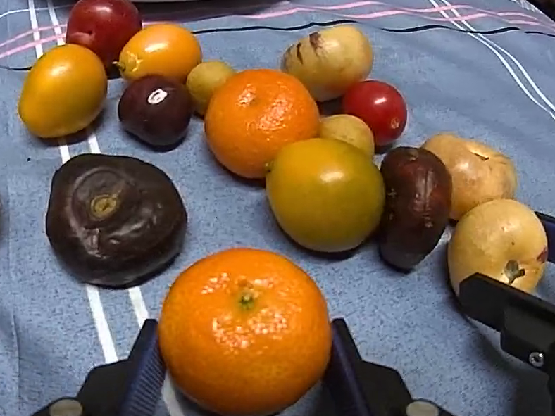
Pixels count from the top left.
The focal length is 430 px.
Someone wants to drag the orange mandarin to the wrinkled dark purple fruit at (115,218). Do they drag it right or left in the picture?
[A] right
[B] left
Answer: [B]
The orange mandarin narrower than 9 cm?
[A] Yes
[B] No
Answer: [A]
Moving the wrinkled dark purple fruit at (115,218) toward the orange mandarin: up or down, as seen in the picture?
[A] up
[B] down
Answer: [B]
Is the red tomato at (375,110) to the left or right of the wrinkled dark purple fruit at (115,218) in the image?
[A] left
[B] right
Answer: [B]
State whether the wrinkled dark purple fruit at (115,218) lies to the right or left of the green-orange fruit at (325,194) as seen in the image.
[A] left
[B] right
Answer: [A]
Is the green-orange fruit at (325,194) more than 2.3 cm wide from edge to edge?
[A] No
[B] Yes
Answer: [B]
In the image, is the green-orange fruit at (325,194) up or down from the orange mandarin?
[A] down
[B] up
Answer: [B]
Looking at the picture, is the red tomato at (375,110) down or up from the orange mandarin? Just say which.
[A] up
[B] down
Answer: [A]
